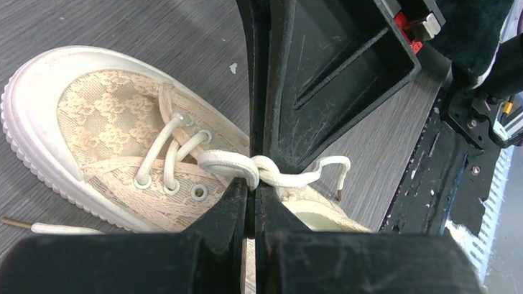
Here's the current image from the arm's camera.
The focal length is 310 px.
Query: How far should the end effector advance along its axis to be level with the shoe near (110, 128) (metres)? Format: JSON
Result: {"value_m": 0.040}
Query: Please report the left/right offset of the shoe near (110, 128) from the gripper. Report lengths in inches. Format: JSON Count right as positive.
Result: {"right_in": -3.2}
